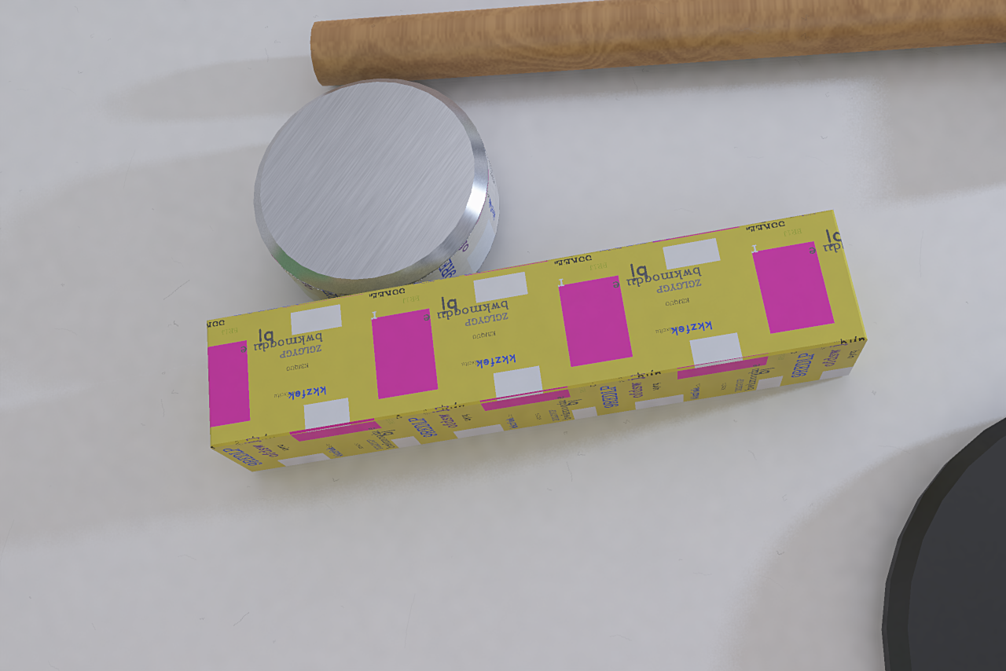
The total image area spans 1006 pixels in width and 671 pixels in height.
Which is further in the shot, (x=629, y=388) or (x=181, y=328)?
(x=181, y=328)

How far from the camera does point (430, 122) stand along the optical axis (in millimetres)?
372

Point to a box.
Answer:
(535, 344)

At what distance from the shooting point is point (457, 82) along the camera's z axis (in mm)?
418

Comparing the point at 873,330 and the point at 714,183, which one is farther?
the point at 714,183

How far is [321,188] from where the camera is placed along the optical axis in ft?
1.214

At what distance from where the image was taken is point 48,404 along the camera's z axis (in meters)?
0.397

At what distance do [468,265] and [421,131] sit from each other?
50mm

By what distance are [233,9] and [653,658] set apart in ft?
1.015

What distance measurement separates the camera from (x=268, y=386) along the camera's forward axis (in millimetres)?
345

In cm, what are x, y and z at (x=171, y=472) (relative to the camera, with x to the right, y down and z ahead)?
(-11.9, 4.9, 38.1)

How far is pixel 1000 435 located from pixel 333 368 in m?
0.210

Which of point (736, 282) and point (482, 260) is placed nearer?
point (736, 282)

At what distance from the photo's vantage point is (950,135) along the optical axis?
14.94 inches

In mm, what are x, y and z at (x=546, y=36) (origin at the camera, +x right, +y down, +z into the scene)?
(16, -111, 390)

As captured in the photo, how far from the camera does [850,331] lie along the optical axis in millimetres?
322

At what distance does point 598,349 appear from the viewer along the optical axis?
1.090 ft

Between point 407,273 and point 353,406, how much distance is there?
0.050m
